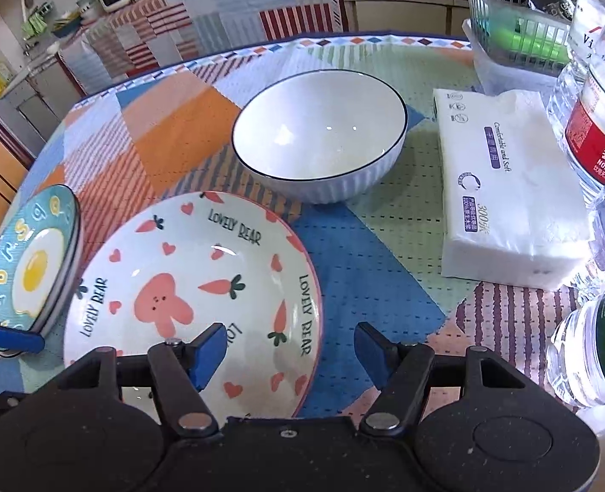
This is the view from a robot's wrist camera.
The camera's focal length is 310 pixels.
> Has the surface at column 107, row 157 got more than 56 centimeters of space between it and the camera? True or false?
False
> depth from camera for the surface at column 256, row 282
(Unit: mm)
It's about 205 millimeters away.
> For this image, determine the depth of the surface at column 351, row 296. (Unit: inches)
It's about 7.8 inches away.
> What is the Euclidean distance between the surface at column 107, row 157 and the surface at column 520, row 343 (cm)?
Somewhere around 46.3 centimeters.
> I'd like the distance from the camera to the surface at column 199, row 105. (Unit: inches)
Close to 13.5 inches.
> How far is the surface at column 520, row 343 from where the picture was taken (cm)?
It's about 15.7 centimeters away.
